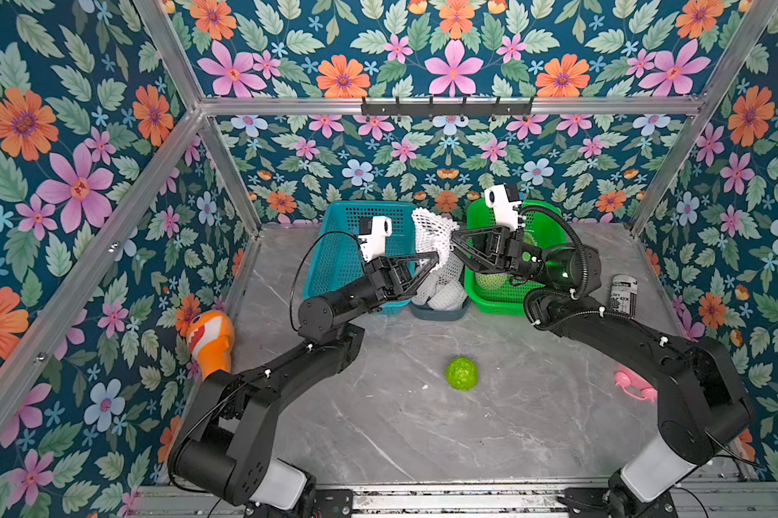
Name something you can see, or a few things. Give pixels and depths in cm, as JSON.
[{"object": "green custard apple at edge", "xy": [462, 374], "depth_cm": 86.6}, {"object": "striped drink can", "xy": [625, 286], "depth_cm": 104.4}, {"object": "grey bin of nets", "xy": [418, 311], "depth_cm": 101.1}, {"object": "orange clownfish toy", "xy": [211, 332], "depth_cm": 90.7}, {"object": "black hook rail", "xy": [398, 108], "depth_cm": 94.0}]
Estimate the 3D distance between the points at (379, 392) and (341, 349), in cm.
31.6
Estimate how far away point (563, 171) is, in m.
1.121
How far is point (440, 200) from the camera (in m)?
1.189
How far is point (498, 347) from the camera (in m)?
0.980
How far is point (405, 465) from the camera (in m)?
0.808
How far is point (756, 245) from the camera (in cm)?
83.2
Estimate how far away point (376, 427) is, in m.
0.857
